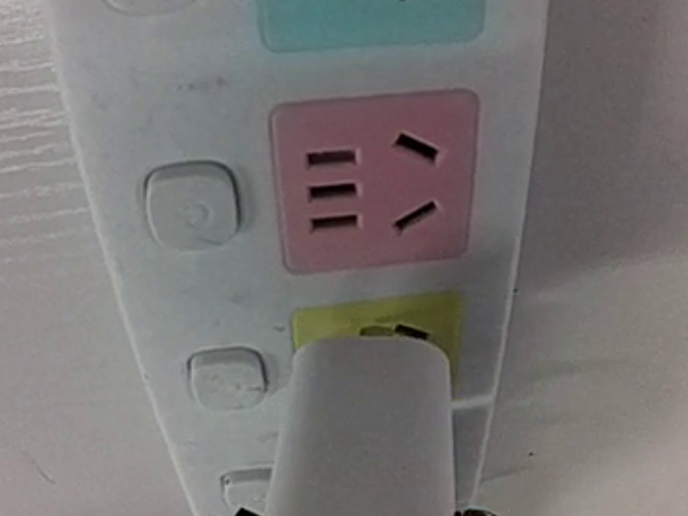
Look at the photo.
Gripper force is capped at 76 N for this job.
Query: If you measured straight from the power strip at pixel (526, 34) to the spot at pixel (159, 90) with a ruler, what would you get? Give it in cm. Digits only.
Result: 6
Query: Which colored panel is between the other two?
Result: The pink panel is between the teal panel and the yellow panel.
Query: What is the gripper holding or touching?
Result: It isn't clear whether the gripper is holding anything, but a smooth whitish rounded object extends up from the bottom edge.
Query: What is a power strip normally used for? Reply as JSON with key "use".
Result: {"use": "supplying electricity to several plugged-in devices"}
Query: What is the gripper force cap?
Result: The gripper force cap is 76 N.
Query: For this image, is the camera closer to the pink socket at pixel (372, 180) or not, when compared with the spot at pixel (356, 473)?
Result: no
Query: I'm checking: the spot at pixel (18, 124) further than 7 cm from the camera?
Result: yes
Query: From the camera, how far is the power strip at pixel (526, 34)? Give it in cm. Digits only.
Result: 10
